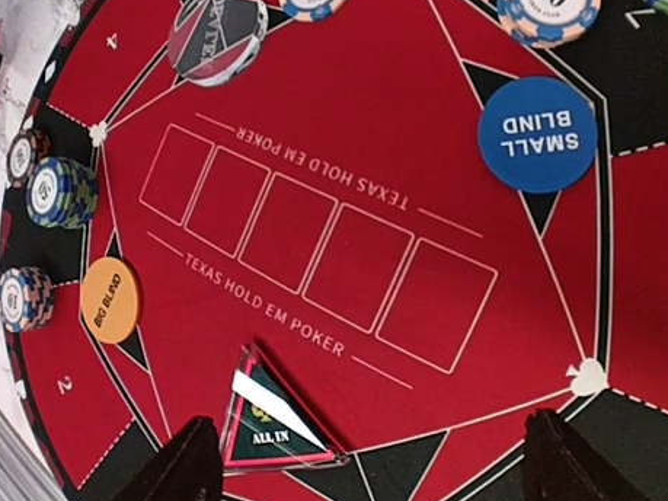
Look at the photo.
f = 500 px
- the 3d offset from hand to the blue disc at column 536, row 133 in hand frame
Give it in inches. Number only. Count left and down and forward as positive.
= [-2.6, -0.9, 4.7]
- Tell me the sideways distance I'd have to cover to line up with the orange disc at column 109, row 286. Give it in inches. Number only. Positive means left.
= 5.6
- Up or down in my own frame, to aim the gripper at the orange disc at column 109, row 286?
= down
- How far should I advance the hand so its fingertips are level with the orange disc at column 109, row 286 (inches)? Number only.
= 5.5
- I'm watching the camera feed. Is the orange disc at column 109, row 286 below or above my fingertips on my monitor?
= above
